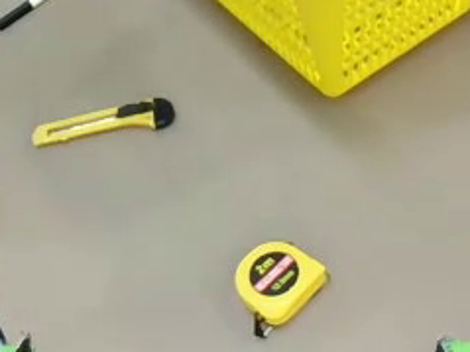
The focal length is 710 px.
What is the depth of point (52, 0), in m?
0.84
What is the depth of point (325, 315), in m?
0.53
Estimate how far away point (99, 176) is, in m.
0.66
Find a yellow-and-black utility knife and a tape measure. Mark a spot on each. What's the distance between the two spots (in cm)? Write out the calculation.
Yellow-and-black utility knife: at (156, 113), depth ≈ 67.7 cm
Tape measure: at (278, 276), depth ≈ 53.4 cm
Difference across the image ≈ 16.6 cm
Depth difference = 67.7 − 53.4 = 14.3 cm
Straight-line distance = √(difference across the image² + depth difference²) = √(16.6² + 14.3²) = 21.9 cm
